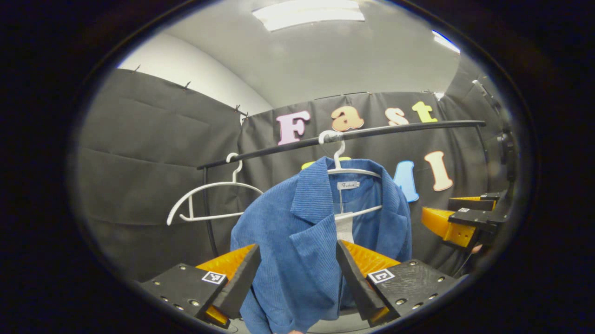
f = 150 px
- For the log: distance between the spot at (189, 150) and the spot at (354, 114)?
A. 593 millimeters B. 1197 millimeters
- B. 1197 millimeters
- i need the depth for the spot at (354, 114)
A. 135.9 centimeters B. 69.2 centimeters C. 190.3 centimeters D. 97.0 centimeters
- D. 97.0 centimeters
